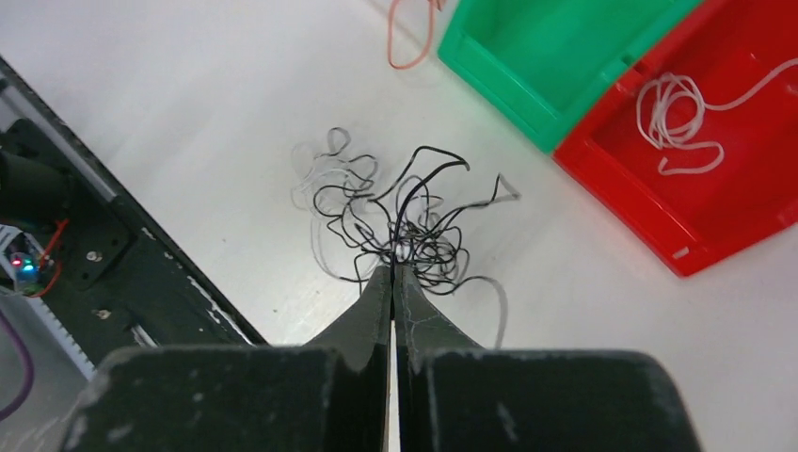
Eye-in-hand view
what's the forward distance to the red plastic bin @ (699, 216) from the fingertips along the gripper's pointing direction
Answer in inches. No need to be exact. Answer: 4
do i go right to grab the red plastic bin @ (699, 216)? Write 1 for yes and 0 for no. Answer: 1
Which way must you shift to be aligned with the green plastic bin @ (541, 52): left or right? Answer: right
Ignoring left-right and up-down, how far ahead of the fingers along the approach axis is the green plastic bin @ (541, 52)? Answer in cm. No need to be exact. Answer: 24
